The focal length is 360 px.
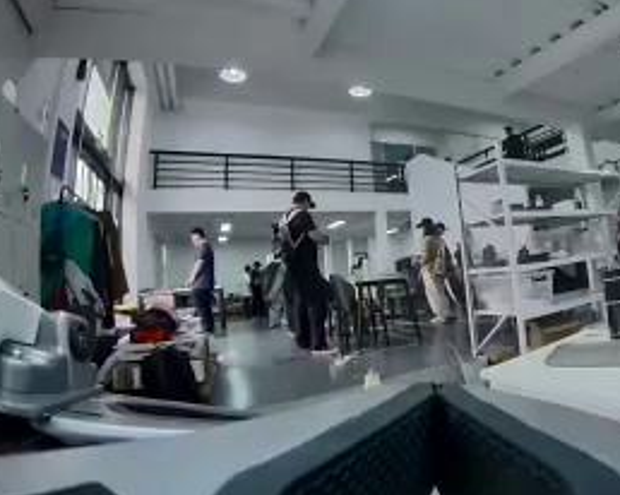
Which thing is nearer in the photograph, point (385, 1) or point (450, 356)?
point (385, 1)

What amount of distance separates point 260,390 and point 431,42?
3.143 metres

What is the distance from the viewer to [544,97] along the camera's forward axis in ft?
10.809

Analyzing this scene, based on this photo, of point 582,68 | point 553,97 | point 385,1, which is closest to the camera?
point 385,1

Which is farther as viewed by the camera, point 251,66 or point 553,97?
point 553,97

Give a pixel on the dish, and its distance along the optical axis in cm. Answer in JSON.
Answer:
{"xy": [604, 352], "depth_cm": 86.4}

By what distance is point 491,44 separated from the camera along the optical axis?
2.507 metres

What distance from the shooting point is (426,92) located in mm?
3002

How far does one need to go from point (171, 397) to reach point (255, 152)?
5.089 metres

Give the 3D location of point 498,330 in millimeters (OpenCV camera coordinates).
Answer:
(1515, 737, 2717)

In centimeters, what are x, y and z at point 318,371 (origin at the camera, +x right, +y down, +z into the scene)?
(4.2, 110.0, 327.5)

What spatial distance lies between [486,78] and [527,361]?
3111 mm

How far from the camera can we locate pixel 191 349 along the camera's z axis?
9.634 feet

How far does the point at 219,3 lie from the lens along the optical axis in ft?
7.514

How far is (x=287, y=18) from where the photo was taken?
244.0cm

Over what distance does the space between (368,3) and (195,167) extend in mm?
5393

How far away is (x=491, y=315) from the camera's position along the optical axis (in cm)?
269.4

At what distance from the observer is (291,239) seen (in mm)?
4005
